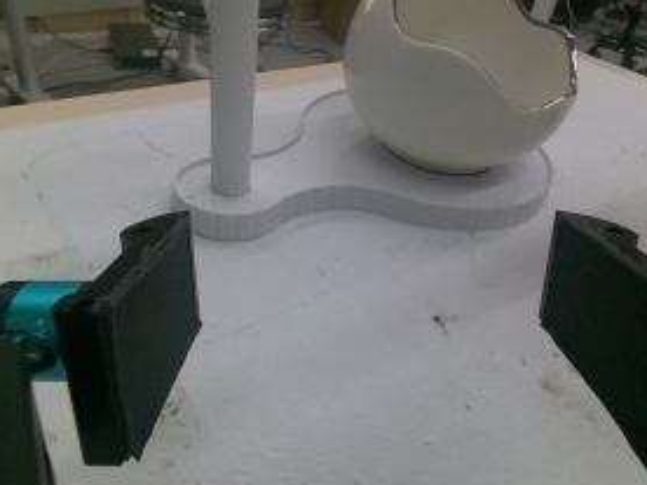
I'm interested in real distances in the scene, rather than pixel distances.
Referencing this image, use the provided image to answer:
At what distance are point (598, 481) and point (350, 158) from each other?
0.667 feet

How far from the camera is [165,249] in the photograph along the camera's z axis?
8.7cm

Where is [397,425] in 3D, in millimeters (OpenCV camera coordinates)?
(27, 65, 182)

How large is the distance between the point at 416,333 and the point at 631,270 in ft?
0.475

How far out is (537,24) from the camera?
1.038 feet

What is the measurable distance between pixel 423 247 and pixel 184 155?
15.4 centimetres

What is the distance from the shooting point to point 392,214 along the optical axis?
11.21 inches

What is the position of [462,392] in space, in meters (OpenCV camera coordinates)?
(0.054, 0.058, 0.197)

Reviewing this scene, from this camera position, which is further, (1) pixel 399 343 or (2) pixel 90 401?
(1) pixel 399 343

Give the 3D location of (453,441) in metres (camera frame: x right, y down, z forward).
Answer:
(0.046, 0.071, 0.180)

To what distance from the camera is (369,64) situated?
266mm

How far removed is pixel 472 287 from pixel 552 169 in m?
0.134

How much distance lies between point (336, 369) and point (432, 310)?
5.9cm

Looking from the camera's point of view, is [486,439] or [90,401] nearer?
[90,401]

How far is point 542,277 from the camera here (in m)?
0.263

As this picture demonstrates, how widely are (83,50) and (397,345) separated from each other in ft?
7.484

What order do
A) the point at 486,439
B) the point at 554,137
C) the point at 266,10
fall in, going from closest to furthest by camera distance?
1. the point at 486,439
2. the point at 554,137
3. the point at 266,10

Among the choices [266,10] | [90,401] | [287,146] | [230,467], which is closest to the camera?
[90,401]

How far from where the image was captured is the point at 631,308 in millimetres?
79

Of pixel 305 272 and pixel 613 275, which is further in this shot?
pixel 305 272

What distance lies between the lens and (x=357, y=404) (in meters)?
0.187

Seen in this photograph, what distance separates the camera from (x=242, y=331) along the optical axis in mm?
207

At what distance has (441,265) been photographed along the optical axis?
259mm
